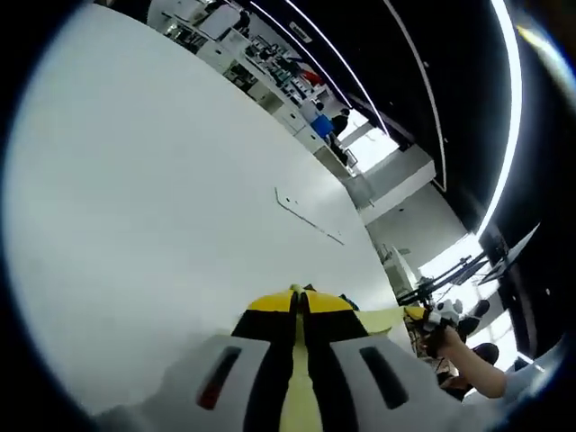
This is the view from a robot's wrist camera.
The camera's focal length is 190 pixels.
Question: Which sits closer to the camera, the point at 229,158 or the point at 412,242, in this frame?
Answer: It looks like the point at 229,158 is nearer.

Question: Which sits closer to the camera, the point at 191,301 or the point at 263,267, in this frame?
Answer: It looks like the point at 191,301 is nearer.

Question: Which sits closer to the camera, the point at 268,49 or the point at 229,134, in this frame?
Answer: It looks like the point at 229,134 is nearer.

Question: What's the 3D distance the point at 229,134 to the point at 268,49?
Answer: About 525.3 cm apart.

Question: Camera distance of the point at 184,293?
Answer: 12.5 cm.

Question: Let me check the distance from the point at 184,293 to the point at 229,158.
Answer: Just about 23.8 cm.

